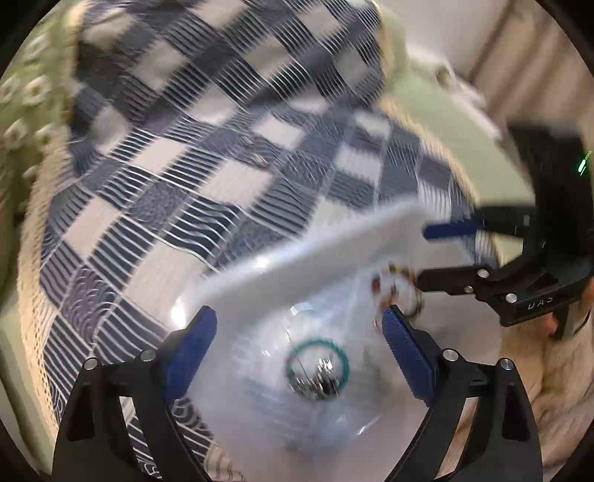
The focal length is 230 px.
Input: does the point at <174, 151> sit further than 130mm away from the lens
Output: Yes
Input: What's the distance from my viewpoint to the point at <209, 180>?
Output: 260mm
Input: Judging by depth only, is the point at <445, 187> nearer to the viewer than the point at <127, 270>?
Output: No
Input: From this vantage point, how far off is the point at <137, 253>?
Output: 194mm
